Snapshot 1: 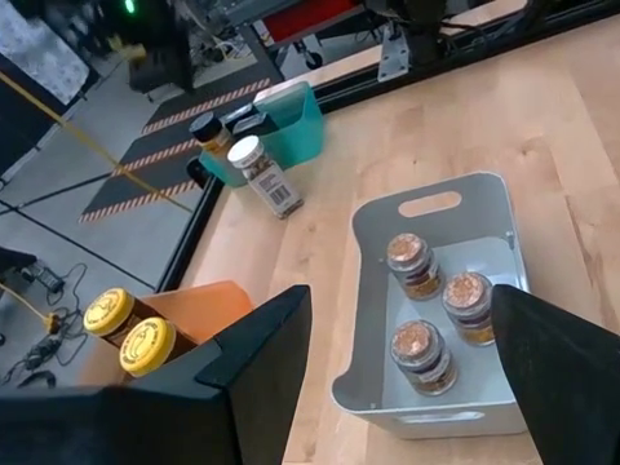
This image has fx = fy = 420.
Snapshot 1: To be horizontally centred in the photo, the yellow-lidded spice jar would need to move right.
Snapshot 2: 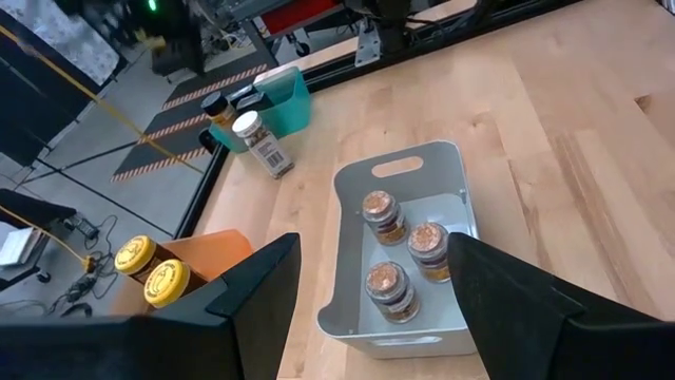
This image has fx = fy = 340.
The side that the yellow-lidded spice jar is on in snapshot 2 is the left.
